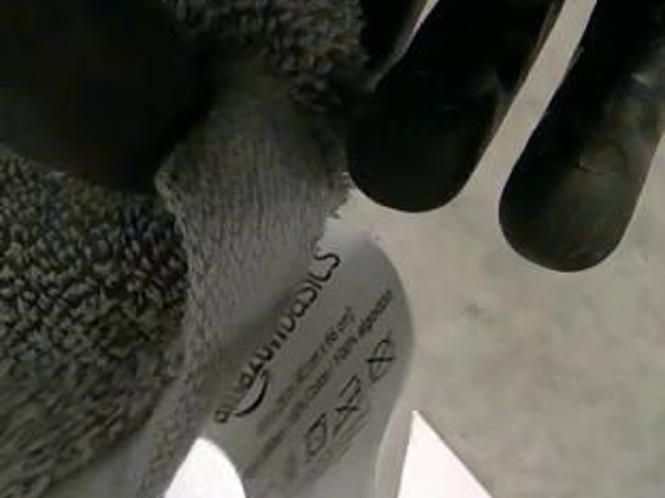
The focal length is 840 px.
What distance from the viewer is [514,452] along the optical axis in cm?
75.7

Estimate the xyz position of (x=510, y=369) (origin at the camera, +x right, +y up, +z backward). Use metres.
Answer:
(0.156, -0.106, -0.741)

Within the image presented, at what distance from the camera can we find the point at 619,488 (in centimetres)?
73.1

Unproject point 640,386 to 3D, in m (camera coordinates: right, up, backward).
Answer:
(0.256, -0.115, -0.705)

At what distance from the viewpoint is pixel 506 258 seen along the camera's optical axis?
72.0cm

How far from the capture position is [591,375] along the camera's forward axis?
717mm

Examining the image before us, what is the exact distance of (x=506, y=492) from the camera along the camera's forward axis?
769 millimetres

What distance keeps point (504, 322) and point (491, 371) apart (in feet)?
0.156

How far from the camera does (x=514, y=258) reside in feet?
2.352

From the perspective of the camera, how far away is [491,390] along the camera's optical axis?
751 mm

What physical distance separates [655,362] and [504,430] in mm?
144

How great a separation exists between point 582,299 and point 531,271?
47mm

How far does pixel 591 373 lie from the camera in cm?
71.7

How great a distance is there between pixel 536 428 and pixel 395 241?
0.207m

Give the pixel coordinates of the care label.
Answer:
(320,384)
